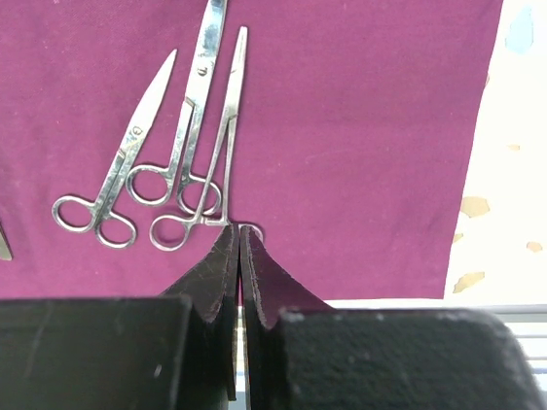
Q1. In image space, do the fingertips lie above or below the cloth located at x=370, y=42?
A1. below

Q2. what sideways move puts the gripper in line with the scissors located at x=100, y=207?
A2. left 86 millimetres

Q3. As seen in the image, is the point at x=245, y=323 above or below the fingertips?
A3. below

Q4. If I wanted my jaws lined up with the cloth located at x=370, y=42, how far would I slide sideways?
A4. right 59 millimetres

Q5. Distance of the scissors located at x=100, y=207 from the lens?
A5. roughly 233 millimetres

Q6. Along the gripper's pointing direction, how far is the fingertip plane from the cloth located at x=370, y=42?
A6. roughly 80 millimetres

